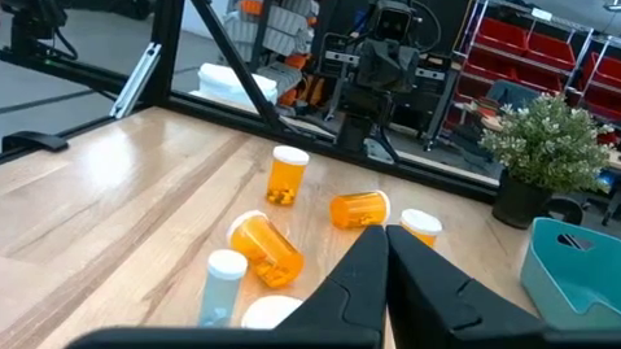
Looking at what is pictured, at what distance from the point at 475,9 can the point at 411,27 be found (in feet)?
14.784

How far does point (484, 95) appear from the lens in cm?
435.5

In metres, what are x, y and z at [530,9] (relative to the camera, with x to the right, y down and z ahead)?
(2.400, -1.794, 4.339)

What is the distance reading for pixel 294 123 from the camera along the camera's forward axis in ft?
2.793

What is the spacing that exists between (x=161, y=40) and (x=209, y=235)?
0.438 metres

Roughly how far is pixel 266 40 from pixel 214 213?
243.3cm

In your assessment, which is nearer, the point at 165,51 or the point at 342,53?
the point at 342,53

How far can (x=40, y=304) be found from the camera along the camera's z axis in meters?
0.301

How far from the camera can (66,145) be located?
52.5 cm

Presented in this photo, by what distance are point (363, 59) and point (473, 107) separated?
2.462 meters

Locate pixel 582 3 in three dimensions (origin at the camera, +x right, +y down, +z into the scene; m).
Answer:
(3.072, -1.933, 4.441)

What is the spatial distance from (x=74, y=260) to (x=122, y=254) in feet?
0.116

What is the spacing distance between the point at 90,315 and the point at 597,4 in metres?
5.681

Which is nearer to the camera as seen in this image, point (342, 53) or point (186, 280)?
point (186, 280)

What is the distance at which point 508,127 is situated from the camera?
24.70 inches

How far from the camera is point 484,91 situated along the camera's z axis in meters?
4.336

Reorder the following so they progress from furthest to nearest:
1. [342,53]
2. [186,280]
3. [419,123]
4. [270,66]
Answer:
[419,123], [270,66], [342,53], [186,280]

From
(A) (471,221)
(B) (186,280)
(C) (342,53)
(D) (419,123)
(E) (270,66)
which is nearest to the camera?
(B) (186,280)

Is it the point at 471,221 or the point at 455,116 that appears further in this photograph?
the point at 455,116

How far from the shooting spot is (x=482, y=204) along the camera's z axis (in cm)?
74.1

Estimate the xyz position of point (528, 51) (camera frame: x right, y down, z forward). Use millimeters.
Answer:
(2314, -1309, 4245)

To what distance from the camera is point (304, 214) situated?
20.85 inches

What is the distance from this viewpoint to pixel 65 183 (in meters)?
0.452
